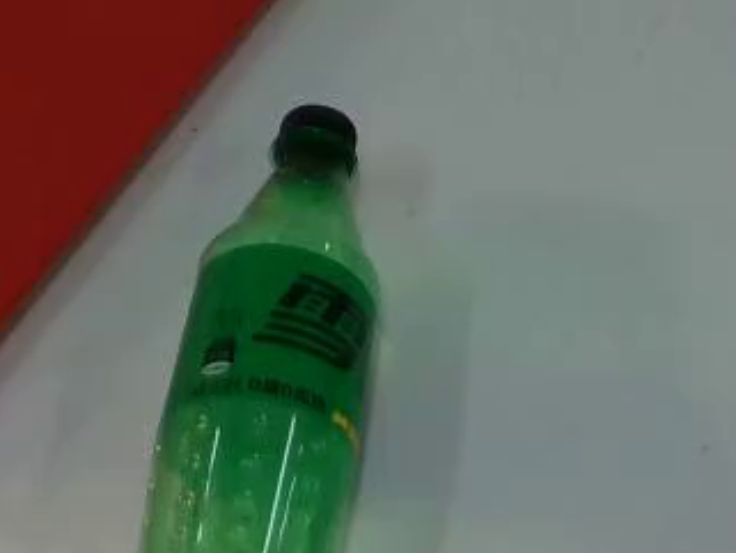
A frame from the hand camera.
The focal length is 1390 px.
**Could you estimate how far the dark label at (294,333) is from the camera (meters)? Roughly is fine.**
Close to 0.43 meters.

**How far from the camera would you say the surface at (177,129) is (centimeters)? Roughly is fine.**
Roughly 57 centimeters from the viewpoint.

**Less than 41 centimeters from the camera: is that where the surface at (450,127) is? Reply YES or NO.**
NO

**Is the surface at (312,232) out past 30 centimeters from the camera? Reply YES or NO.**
YES

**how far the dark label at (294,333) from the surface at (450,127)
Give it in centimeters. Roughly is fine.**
~17 centimeters

